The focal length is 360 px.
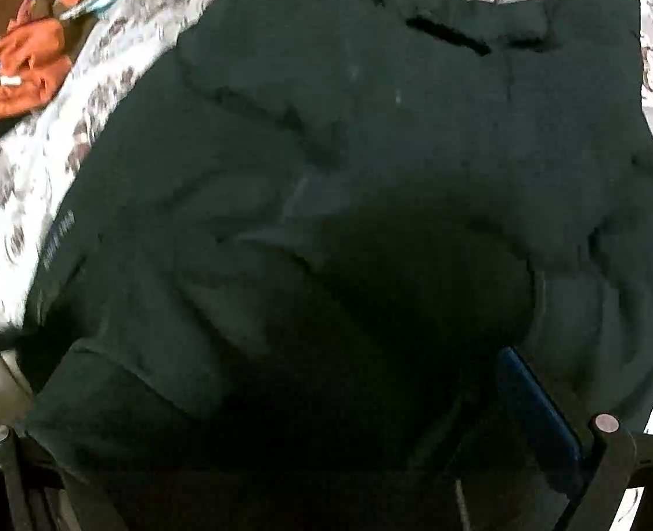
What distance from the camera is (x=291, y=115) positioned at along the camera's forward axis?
264 millimetres

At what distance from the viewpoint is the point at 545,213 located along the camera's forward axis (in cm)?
19.8

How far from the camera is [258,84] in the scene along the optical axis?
278 millimetres

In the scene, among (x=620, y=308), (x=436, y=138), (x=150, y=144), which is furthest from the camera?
(x=150, y=144)

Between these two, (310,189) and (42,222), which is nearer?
(310,189)

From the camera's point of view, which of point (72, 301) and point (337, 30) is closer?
point (72, 301)

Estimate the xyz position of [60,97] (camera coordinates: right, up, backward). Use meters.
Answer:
(-0.423, 0.252, -0.398)

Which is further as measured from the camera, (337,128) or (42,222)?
(42,222)

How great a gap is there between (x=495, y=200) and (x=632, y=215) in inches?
4.17

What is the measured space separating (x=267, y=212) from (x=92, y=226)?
15.5 cm

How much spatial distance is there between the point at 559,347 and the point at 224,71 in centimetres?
34.2

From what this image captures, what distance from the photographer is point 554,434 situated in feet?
0.225

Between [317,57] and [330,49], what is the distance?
15 millimetres

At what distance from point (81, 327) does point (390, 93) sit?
11.85 inches

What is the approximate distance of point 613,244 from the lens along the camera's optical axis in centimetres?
17.7

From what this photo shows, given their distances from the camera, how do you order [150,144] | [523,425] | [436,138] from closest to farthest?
[523,425] → [436,138] → [150,144]

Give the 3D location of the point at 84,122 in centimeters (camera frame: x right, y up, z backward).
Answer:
(-28.0, 15.7, -31.6)

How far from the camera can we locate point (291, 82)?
0.266m

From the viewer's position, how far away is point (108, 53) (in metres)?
0.386

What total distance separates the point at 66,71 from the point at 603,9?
2.993 feet

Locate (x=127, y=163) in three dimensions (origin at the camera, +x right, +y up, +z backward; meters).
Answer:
(-0.177, 0.087, -0.272)

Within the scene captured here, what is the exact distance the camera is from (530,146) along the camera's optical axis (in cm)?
22.0

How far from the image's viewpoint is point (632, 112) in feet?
0.632
